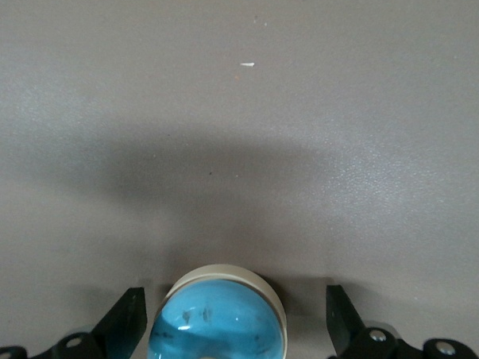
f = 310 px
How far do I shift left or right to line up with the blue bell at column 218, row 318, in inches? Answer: Maybe 0.2 inches left.
